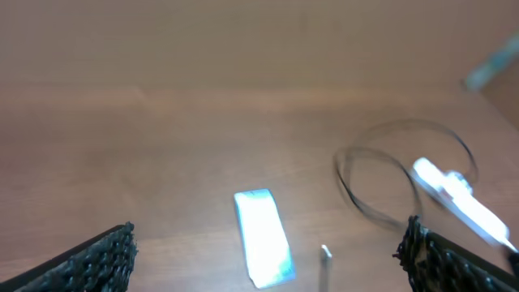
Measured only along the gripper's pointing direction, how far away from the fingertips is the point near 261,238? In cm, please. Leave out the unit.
28.6
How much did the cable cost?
The photo can't show that.
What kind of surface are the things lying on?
They are on a brown surface that looks like wood.
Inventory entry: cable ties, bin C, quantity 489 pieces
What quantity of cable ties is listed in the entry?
489 pieces
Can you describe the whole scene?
A blurry view looks across a brown tabletop with a pale rectangular object near the middle and a dark looped cable to the right. A long white object lies by the cable, and a small thin dark item stands or lies near the bottom. Black textured gripper fingers show at the lower left and lower right.
